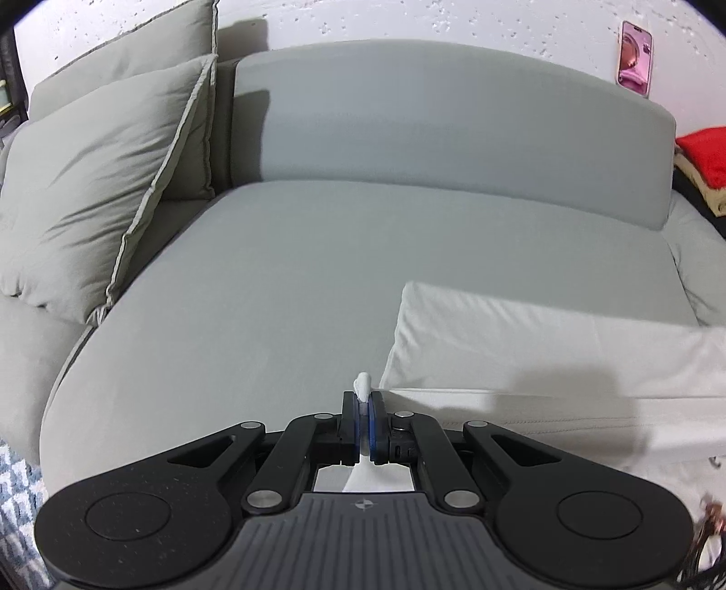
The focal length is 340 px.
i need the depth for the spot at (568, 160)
44 cm.

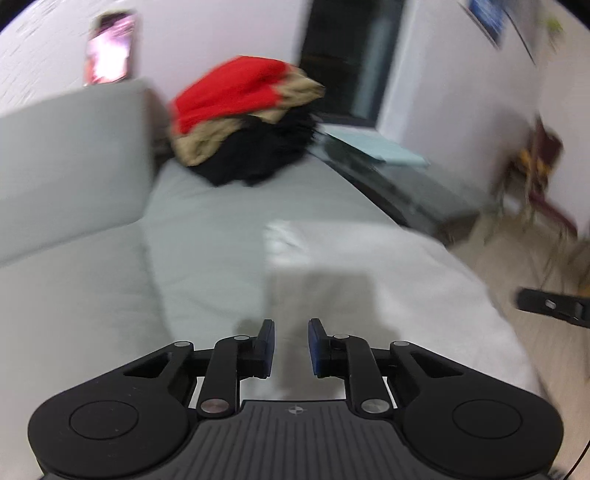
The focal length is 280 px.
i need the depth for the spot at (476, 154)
140 cm.

